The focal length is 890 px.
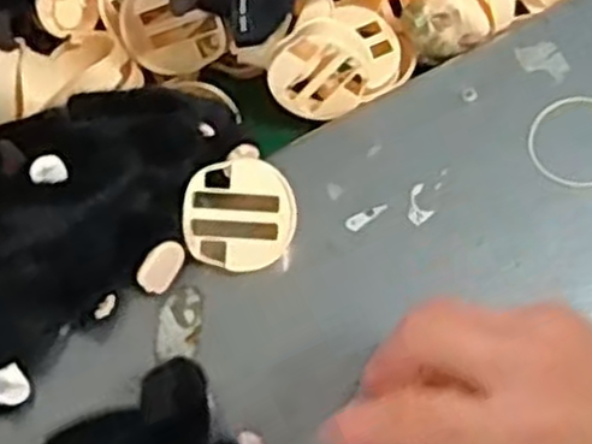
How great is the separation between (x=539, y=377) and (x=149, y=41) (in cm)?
30.8

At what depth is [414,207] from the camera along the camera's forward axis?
47.1 cm

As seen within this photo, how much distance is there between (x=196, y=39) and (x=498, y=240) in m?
0.209

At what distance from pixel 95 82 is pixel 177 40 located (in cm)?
7.3

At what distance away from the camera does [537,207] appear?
1.528 feet

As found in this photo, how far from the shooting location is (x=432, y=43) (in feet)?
1.636

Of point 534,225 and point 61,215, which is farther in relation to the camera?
point 534,225

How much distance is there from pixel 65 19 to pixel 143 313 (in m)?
0.173

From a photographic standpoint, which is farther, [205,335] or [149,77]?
[149,77]

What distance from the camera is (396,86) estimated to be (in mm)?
523

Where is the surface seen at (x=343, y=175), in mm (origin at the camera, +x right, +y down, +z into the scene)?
(26, -25, 480)

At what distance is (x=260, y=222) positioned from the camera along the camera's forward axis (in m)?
0.446

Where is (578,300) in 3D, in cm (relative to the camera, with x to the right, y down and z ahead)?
(14.5, 4.0, 45.0)

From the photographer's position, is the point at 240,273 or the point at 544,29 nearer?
the point at 240,273

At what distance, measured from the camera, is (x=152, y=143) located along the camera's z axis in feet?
1.441

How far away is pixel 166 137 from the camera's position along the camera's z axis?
0.440 meters

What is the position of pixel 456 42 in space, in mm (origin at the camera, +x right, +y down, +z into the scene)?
(91, -102, 495)

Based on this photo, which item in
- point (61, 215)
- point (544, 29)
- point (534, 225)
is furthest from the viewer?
point (544, 29)

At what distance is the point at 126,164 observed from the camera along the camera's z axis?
435 millimetres

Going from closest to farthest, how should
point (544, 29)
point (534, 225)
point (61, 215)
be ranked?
point (61, 215)
point (534, 225)
point (544, 29)

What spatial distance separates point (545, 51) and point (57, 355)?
1.024ft

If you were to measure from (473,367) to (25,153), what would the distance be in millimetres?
242

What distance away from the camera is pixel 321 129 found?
497 millimetres
